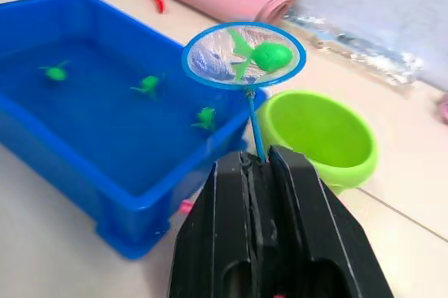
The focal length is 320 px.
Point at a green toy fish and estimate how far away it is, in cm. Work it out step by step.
Location: (270, 57)
Edges: (237, 54), (289, 49)
Size in pixels = sqrt((289 - 237)**2 + (54 - 49)**2) = 52 px
Real size ~ 3.3 cm
Distance from the camera = focal length * real size / size in pixels = 320 * 3.3 / 52 = 20.3 cm
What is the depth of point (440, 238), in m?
0.346
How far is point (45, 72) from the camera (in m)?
0.353
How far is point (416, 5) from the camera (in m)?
0.626
